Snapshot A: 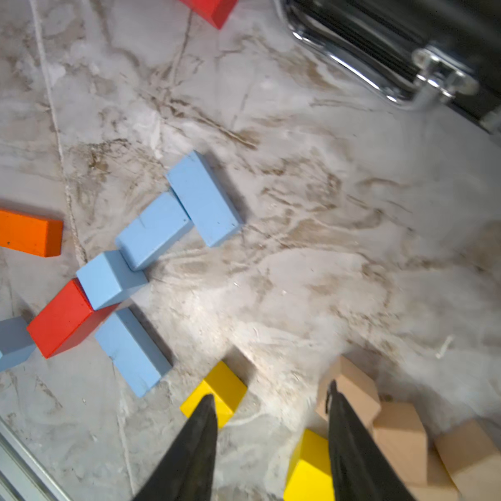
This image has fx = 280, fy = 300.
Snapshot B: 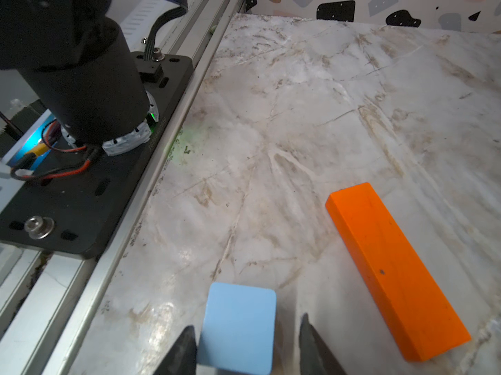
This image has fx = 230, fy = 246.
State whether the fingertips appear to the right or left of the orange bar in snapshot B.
left
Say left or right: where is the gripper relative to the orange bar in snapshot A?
right
